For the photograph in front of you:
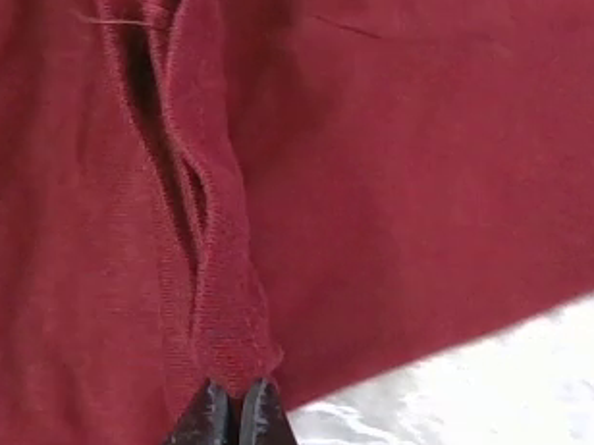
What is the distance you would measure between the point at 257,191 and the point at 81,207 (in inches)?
2.07

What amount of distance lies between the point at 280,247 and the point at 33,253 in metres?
0.07

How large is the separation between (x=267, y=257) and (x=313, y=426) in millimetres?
59

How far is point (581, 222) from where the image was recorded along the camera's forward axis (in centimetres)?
23.8

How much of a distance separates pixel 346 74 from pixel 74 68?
0.08 metres

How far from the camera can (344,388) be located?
0.779ft

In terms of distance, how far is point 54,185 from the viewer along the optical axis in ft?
0.74

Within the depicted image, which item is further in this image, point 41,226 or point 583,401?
point 583,401

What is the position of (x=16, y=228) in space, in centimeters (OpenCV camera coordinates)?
(-8.5, 0.2, 22.6)

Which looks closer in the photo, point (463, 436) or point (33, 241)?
point (33, 241)

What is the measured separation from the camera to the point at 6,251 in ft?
0.74

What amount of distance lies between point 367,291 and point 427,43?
75mm

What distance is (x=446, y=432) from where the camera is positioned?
9.68 inches

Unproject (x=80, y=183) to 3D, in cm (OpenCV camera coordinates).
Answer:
(-6.4, -1.1, 22.5)

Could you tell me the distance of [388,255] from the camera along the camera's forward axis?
234 millimetres

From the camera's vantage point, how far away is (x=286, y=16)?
0.735 ft

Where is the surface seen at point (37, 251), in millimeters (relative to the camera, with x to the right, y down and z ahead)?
(-78, 9, 226)

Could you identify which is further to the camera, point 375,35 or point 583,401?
point 583,401

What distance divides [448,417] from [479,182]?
0.08 metres

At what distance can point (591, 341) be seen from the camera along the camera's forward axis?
9.75 inches

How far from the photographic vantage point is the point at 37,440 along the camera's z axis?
0.23 m
